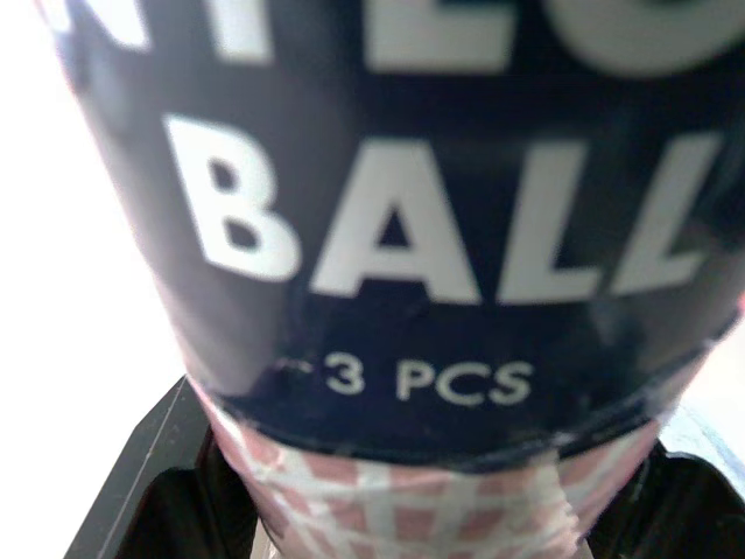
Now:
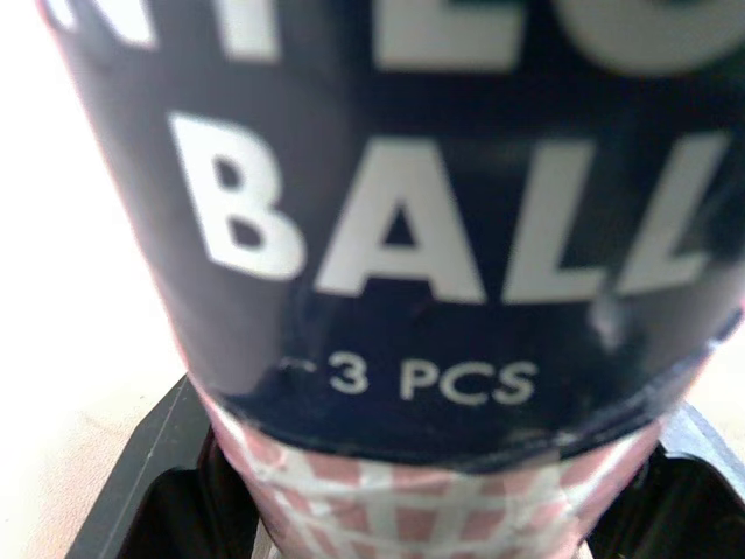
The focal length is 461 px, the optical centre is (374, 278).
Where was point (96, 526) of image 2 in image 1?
on the gripper
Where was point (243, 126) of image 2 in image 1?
moved
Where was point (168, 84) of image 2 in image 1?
moved
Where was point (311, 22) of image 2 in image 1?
moved
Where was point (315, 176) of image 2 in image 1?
moved
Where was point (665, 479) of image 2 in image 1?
on the gripper
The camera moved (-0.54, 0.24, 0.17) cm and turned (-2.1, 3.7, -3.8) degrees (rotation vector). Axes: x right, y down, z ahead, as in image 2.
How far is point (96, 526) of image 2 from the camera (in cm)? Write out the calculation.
In image 1: it moves with the camera, so can't triangulate
Estimated depth ≈ 5.5 cm
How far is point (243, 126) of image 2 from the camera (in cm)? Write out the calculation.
In image 1: it moved, so can't triangulate
Estimated depth ≈ 4.0 cm
